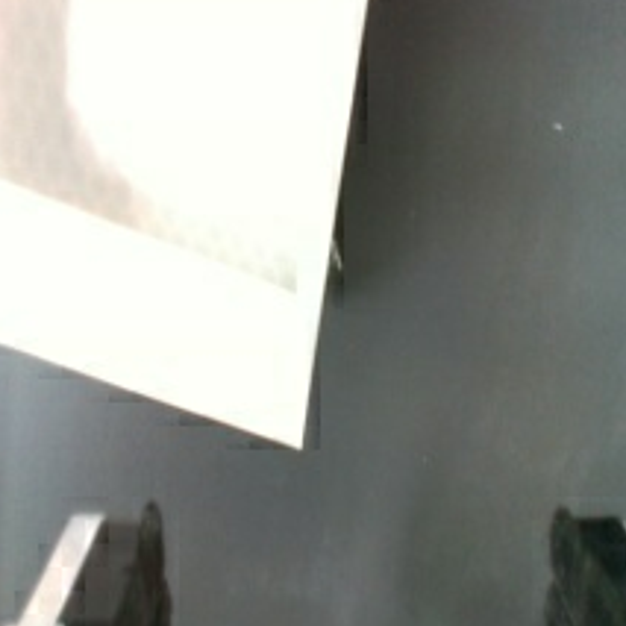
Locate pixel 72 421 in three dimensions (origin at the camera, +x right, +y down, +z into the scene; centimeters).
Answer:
(-8.1, 2.1, 16.0)

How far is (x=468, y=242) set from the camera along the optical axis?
5.56 inches

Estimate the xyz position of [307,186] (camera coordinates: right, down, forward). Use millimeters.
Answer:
(-2, -21, 138)

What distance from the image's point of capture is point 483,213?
0.456 ft

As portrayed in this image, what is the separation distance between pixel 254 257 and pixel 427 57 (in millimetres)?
60

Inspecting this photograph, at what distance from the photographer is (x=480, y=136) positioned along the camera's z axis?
13.4 centimetres

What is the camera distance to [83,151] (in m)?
0.138

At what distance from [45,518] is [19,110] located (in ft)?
0.271

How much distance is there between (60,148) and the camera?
0.138 meters

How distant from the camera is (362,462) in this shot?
0.527ft

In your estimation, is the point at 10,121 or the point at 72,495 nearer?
the point at 10,121

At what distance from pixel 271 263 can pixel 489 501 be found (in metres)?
0.090

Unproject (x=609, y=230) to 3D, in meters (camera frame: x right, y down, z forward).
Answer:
(0.090, -0.014, 0.139)

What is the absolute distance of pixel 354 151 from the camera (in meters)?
0.136

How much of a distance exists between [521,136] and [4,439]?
17.7 centimetres

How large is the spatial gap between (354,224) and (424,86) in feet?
0.099

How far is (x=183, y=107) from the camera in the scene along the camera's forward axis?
134mm

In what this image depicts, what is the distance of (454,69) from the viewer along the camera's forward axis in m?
0.129

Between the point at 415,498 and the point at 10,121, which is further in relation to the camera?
the point at 415,498

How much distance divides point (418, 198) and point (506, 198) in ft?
0.086
